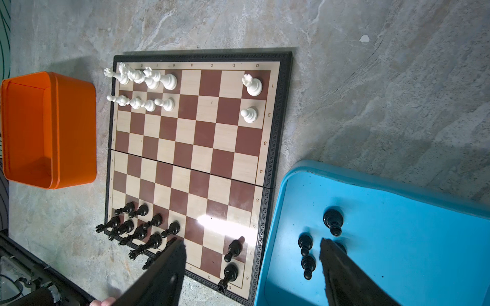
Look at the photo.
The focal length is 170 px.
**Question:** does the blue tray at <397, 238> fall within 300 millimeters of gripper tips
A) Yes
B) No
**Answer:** A)

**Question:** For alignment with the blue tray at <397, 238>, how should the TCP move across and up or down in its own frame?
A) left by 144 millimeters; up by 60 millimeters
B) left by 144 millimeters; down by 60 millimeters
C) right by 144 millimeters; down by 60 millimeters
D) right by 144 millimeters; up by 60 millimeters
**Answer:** C)

